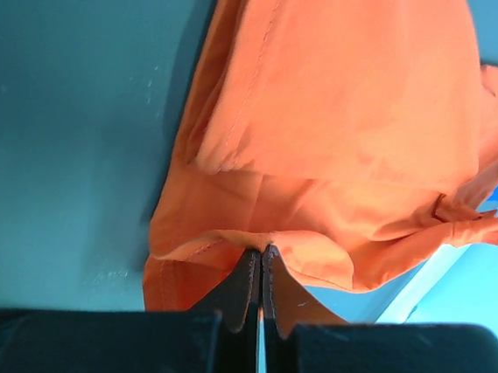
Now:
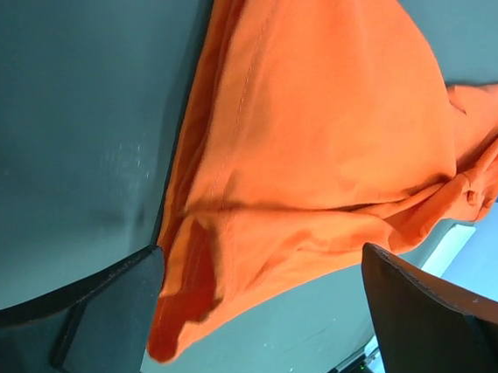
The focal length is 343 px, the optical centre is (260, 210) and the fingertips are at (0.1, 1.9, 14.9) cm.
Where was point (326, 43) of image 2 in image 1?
out of view
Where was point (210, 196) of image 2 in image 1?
[223, 147]
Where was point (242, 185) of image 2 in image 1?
[258, 140]
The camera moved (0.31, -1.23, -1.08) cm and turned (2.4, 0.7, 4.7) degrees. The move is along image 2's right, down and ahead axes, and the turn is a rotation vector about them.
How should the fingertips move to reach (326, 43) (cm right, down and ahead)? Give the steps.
In image 1: out of view, so can't triangulate
Estimated depth ~ 14.8 cm
Right of the camera = (x - centre x) * depth / focal length = (326 - 260) * 14.8 / 343 = 2.8 cm
Down from the camera = (y - centre y) * depth / focal length = (43 - 210) * 14.8 / 343 = -7.2 cm
From the fingertips = (right, down, depth) - fingertips = (2.8, -7.2, 14.8) - (0.1, 1.9, 14.9) = (2.7, -9.1, -0.1) cm
If I closed now, would that point be between the fingertips? no
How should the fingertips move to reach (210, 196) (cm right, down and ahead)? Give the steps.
In image 1: (223, 147)
Lens distortion: small
Corrected for the turn = (223, 147) rotated by (-2.4, -0.7, -4.7) degrees = (215, 165)
Disparity in y = 165 - 196 = -31 px
Pixels from centre = 165 - 210 = -45 px
Depth = (focal length * move down - pixels from centre * move ahead) / disparity = (343 * (-1.23) - (-45) * (-1.08)) / (-31) = (-421.89 - 48.6) / (-31) = -470.49 / (-31) = 15.2 cm
Right of the camera = (x - centre x) * depth / focal length = (210 - 260) * 15.2 / 343 = -2.2 cm
Down from the camera = (y - centre y) * depth / focal length = (196 - 210) * 15.2 / 343 = -0.6 cm
From the fingertips = (right, down, depth) - fingertips = (-2.2, -0.6, 15.2) - (0.1, 1.9, 14.9) = (-2.3, -2.5, 0.3) cm
If I closed now, would that point be between the fingertips? no
